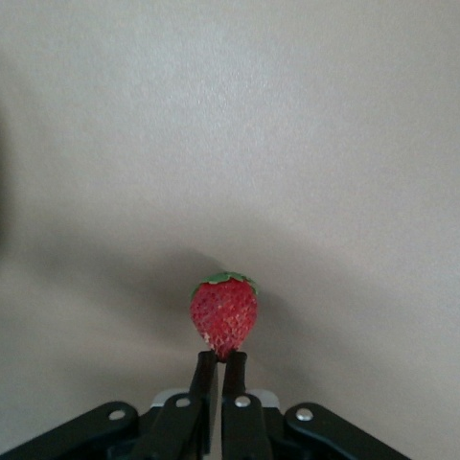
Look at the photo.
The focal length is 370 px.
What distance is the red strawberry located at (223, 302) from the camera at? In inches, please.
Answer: 5.9in.
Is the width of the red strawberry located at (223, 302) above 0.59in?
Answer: Yes.
